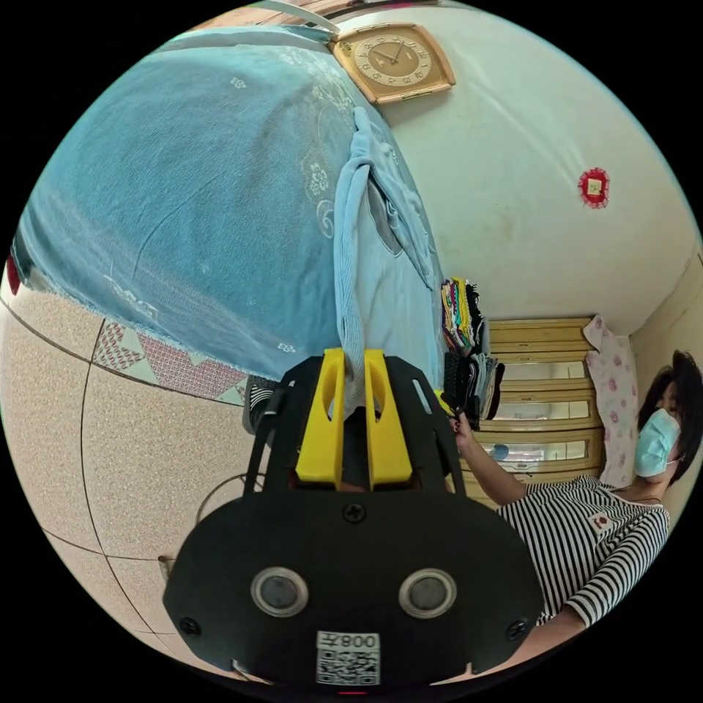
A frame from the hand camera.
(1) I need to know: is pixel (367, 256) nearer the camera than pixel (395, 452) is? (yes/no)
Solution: no
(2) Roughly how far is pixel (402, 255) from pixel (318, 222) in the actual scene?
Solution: ~15.9 inches
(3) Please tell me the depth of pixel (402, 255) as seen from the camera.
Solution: ~22.2 inches
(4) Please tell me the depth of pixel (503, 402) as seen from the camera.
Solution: ~71.0 inches
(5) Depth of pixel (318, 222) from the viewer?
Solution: ~9.2 inches
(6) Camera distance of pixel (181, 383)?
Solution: ~22.5 inches
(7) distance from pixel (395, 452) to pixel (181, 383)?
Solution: ~31.7 inches
